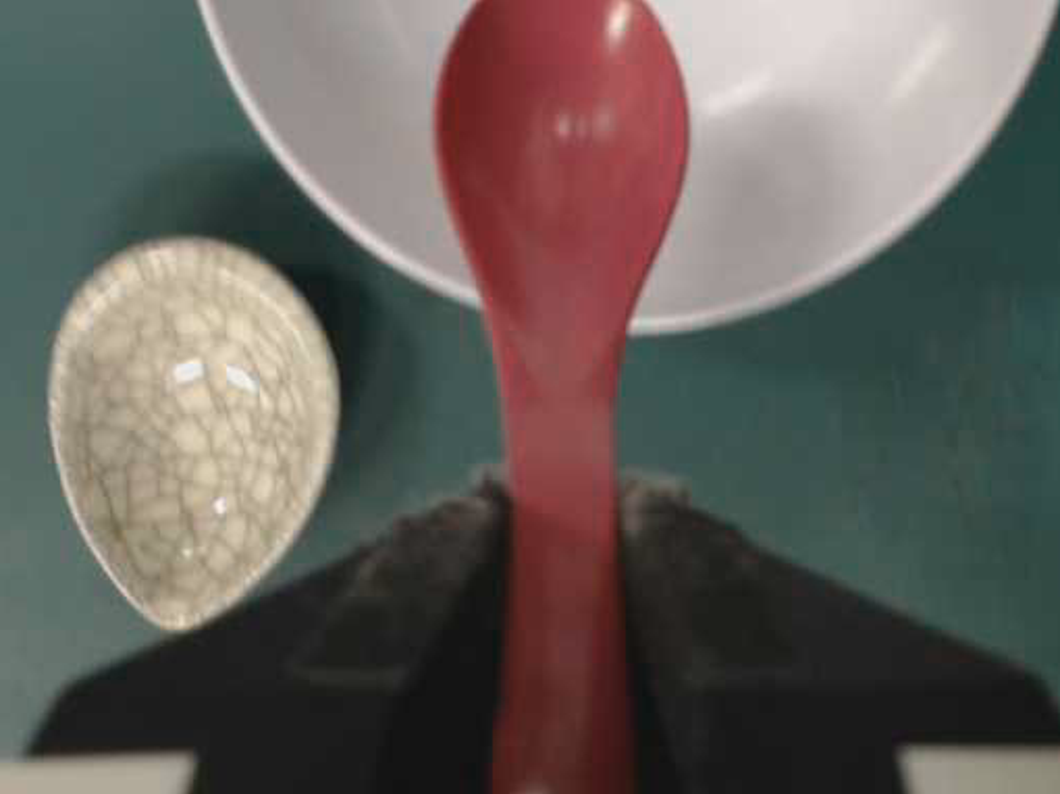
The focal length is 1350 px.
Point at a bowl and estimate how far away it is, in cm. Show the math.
Position in the image: (192, 389)
Edges: (87, 280), (288, 547)
Span in the image = sqrt((288 - 87)**2 + (547 - 280)**2) = 334 px
True span ~ 7.1 cm
Distance = focal length * true span / span in the image = 1350 * 7.1 / 334 = 28.7 cm
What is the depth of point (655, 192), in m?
0.17
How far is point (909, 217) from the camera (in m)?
0.24
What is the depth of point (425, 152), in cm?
25.9
